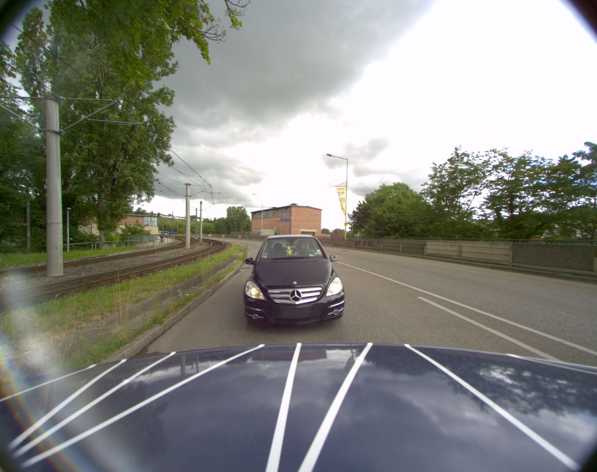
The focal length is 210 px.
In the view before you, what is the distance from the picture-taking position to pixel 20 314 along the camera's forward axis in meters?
4.47

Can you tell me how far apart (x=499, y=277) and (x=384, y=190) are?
3387 centimetres

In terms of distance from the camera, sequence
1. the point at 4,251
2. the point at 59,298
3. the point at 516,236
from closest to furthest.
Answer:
the point at 59,298 → the point at 516,236 → the point at 4,251

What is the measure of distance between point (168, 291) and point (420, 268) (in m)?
9.96

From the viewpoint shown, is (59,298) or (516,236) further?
(516,236)

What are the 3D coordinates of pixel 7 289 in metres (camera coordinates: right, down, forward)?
(-8.99, 1.56, 6.44)

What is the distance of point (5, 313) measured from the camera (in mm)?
4374

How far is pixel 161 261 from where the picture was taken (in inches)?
546

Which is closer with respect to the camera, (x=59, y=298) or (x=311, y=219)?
(x=59, y=298)

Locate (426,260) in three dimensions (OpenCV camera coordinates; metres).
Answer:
(6.99, 1.22, 11.52)

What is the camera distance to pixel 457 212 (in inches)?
773

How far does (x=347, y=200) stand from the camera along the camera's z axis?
81.0ft

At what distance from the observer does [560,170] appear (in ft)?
38.3

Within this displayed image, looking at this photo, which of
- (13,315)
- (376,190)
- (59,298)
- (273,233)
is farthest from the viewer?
(273,233)

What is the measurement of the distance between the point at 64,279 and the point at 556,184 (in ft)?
81.9

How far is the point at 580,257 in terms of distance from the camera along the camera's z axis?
6266 millimetres

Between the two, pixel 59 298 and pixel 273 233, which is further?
pixel 273 233

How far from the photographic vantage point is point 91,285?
7505 mm

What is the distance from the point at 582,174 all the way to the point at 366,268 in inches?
481

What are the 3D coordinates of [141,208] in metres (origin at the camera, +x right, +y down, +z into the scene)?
(-17.35, -3.27, 22.96)

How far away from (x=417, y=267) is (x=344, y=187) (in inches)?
647

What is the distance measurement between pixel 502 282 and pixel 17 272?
62.6 feet

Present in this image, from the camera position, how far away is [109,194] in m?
20.9
